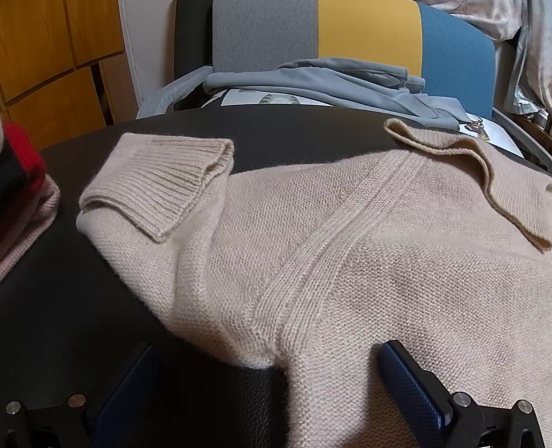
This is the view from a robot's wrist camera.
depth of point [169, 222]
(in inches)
5.8 inches

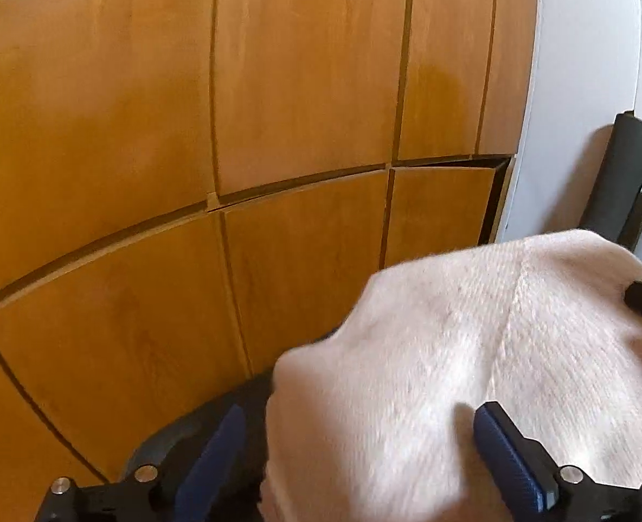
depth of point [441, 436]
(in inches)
4.0 inches

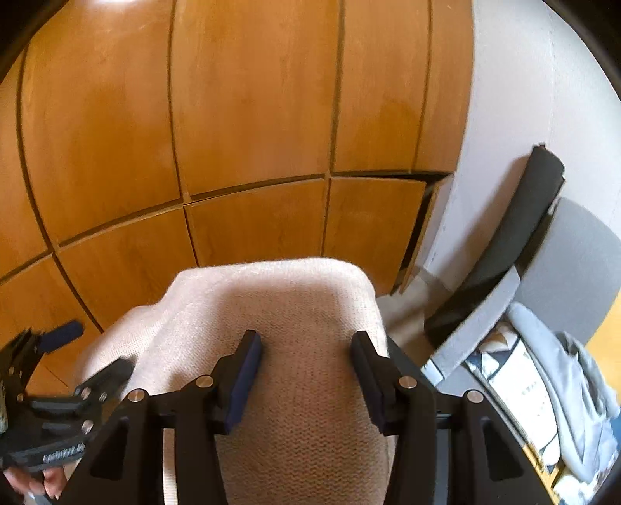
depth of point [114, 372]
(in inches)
3.9 inches

